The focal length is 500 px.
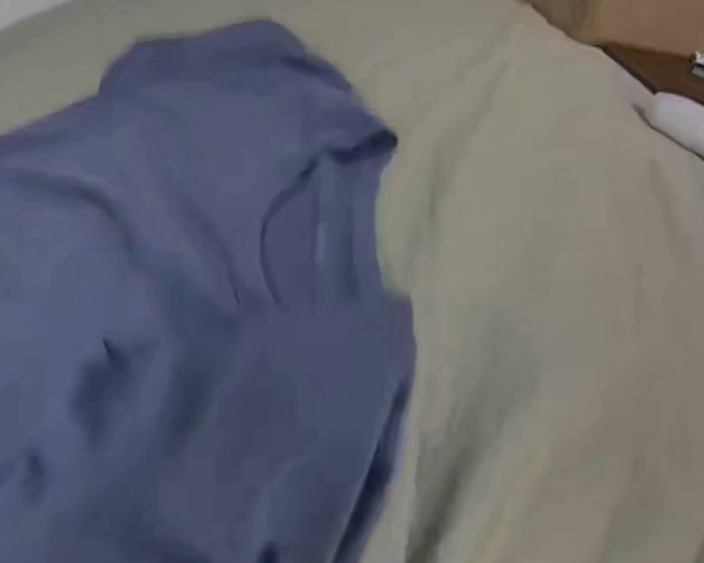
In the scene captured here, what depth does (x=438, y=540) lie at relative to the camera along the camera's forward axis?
0.181 metres

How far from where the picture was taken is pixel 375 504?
0.626ft

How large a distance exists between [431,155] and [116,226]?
214mm

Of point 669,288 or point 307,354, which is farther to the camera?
point 669,288

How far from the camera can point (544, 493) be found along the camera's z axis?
0.192 meters

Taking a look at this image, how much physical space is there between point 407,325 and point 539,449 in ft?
0.287

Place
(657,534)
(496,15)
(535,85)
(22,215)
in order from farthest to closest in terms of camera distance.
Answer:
(496,15) > (535,85) > (22,215) > (657,534)

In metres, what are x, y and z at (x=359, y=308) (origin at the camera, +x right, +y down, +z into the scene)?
(0.004, 0.013, 0.250)

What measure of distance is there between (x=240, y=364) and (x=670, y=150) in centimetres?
37.4

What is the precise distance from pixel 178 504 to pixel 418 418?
4.44 inches

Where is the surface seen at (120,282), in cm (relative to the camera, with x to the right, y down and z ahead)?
(-13.3, -0.4, 26.8)

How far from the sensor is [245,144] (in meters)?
0.346

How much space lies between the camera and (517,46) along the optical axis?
0.468 m

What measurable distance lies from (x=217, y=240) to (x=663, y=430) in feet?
0.851

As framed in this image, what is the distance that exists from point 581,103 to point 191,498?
0.419 meters

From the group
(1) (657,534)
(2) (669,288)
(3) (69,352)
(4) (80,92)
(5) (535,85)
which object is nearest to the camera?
(1) (657,534)

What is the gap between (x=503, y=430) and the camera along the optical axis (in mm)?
212

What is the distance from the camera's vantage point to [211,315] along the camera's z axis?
0.816 feet

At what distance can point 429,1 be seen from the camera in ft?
1.834

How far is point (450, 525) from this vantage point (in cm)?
18.5

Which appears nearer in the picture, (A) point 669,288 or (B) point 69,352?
(B) point 69,352

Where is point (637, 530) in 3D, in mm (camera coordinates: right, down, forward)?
(130, 98, 178)

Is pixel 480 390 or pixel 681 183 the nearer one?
pixel 480 390
